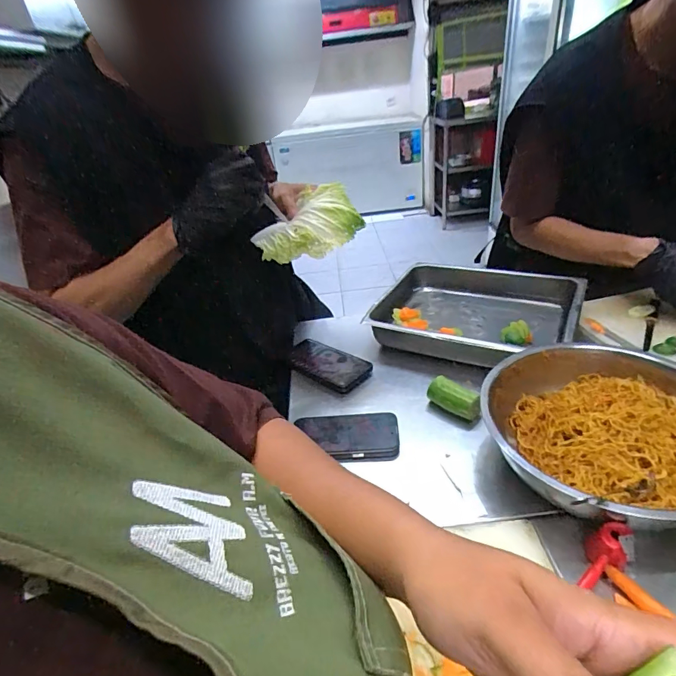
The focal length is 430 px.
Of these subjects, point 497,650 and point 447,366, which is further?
point 447,366

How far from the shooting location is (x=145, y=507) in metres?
0.17

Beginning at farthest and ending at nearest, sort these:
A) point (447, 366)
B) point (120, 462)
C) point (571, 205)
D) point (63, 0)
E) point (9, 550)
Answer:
1. point (63, 0)
2. point (571, 205)
3. point (447, 366)
4. point (120, 462)
5. point (9, 550)

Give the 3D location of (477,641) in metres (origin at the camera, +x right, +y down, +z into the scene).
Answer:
(0.051, 0.111, 0.156)

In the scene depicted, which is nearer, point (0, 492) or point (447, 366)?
point (0, 492)

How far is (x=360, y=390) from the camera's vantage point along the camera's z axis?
2.218ft

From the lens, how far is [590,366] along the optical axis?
1.869 feet

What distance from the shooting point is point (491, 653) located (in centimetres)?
15.2

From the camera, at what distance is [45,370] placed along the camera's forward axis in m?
0.17

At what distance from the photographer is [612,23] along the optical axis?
0.74 metres

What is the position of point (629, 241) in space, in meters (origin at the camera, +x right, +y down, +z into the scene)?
(0.514, -0.171, 0.750)

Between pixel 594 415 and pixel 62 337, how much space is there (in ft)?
1.79

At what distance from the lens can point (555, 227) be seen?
2.722 ft

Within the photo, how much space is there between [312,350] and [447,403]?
0.27 m

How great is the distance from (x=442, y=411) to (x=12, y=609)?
1.789 feet

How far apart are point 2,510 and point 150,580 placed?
0.181 feet

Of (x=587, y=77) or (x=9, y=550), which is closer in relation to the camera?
(x=9, y=550)

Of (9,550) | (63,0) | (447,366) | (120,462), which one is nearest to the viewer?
(9,550)

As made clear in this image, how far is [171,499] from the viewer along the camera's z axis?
179 millimetres

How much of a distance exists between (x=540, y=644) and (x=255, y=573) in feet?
0.35

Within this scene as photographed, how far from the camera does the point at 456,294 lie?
0.86 meters

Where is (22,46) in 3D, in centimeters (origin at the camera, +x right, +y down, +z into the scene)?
(-124.7, -115.5, 168.4)

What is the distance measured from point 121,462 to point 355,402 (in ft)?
1.62
